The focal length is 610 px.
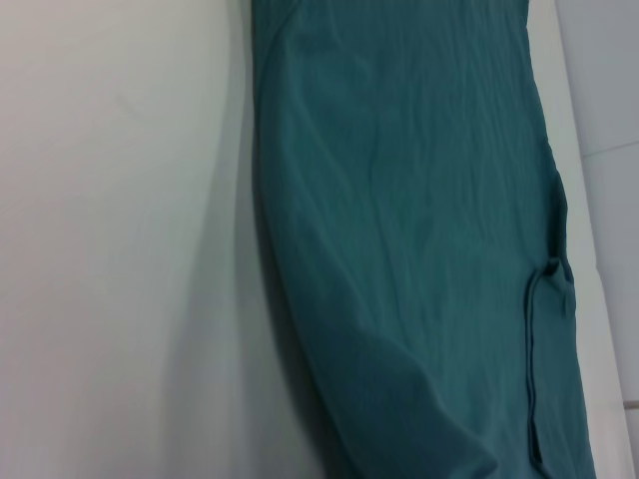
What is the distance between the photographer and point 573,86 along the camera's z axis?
0.990 meters

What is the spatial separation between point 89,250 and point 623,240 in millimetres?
881

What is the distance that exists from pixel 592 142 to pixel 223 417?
36.15 inches

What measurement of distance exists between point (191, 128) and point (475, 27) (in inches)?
15.99

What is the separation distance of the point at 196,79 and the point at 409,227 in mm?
152

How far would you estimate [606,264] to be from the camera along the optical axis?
87.7 cm

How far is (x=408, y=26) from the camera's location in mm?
380

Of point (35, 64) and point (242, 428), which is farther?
point (242, 428)

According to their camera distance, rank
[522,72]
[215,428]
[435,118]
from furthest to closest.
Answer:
[522,72] → [435,118] → [215,428]

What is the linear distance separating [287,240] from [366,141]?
101mm

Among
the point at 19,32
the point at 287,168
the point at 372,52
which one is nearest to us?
the point at 19,32

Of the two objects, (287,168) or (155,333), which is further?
(287,168)

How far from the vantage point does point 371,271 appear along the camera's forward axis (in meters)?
0.268

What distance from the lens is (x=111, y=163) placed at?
162mm

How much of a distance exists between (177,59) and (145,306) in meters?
0.082

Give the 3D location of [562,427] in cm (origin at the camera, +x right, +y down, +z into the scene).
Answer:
(19.3, 14.3, 47.5)

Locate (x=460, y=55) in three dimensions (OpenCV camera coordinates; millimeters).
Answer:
(113, -144, 467)

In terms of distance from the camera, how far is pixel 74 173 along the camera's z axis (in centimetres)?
15.1

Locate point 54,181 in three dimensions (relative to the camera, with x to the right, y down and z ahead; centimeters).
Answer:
(-6.1, -1.5, 14.6)

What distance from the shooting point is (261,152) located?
215 millimetres

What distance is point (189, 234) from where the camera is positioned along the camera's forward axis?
0.594 feet

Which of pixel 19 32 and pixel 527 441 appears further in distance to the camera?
pixel 527 441

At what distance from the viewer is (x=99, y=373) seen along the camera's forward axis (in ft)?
0.478
